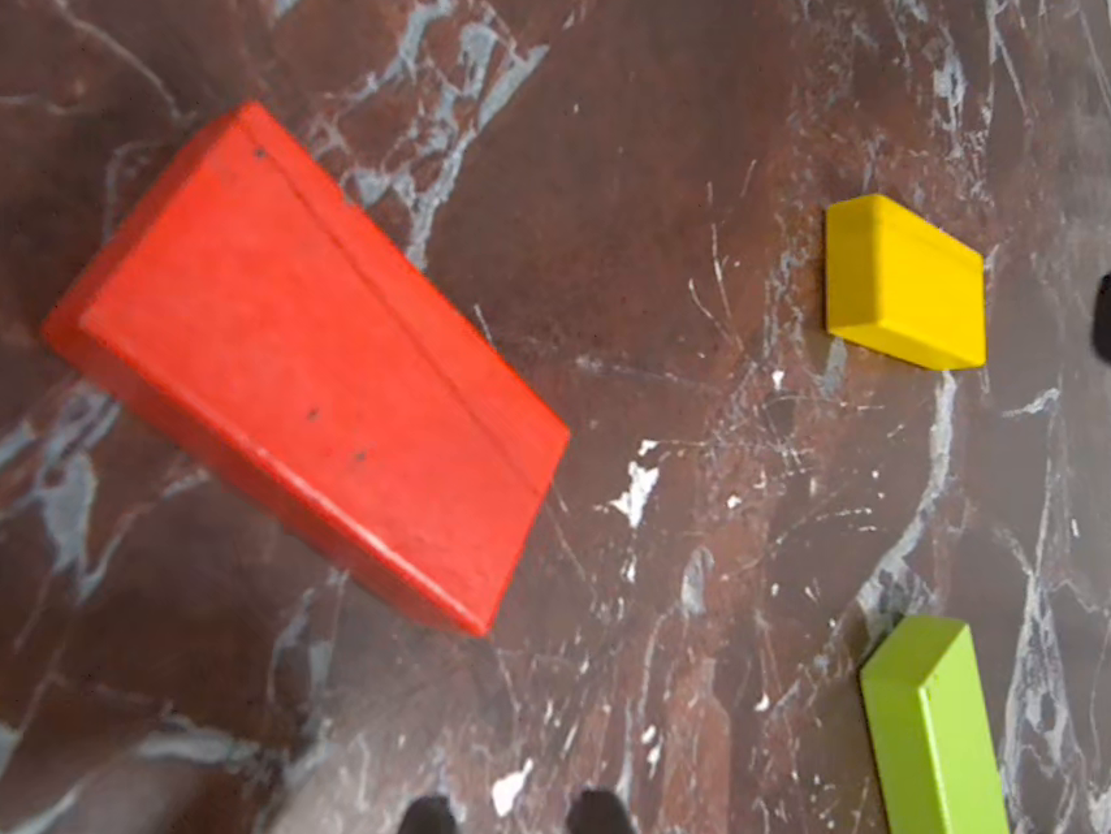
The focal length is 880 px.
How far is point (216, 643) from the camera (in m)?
0.101
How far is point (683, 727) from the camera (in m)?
0.156
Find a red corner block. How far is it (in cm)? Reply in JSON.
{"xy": [258, 323], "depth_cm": 9.2}
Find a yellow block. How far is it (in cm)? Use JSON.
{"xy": [900, 273], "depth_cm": 20.2}
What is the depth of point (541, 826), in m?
0.132
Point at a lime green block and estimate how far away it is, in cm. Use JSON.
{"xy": [917, 681], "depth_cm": 19.2}
